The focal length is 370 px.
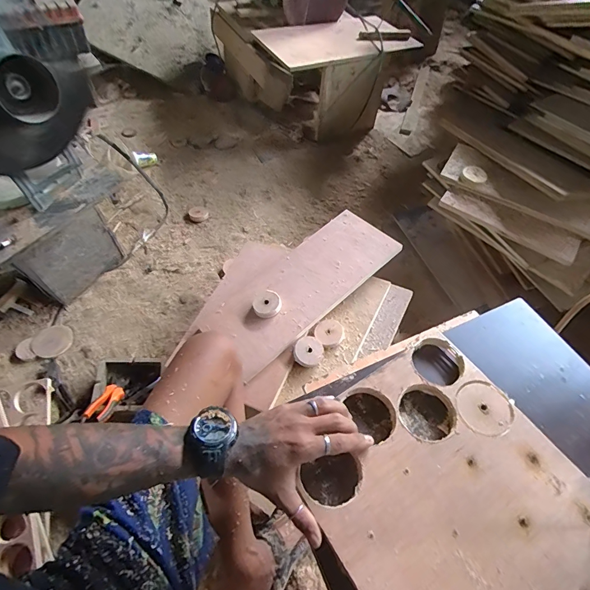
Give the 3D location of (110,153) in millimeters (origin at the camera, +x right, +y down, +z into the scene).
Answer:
(-661, -506, 1320)

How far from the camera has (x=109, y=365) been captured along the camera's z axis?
0.921 m

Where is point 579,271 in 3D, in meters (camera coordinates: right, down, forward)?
(0.743, -0.061, 0.964)

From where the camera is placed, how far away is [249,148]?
1.534 metres

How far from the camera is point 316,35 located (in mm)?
1349

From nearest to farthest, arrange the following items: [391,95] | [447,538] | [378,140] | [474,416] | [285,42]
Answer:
[447,538] < [474,416] < [285,42] < [378,140] < [391,95]

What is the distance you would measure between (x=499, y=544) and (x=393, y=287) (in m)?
0.597

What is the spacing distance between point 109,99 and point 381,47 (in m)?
1.347

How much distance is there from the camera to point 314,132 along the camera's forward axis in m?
1.478

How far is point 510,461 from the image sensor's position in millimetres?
407

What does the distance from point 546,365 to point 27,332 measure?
123.8 cm

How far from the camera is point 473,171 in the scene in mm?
975

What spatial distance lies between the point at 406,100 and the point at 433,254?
970 mm

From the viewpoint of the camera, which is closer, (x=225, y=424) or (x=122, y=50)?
(x=225, y=424)

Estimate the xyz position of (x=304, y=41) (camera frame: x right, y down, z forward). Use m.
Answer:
(0.035, -0.911, 1.329)

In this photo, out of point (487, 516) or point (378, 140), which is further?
point (378, 140)

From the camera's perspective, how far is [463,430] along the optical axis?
426 millimetres

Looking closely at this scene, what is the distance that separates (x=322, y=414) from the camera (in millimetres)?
405

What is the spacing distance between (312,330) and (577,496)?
0.519m

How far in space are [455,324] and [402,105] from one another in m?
1.522

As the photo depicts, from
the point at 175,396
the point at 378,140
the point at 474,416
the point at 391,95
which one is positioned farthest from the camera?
the point at 391,95

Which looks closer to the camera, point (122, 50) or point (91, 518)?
point (91, 518)

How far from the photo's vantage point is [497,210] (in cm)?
93.3
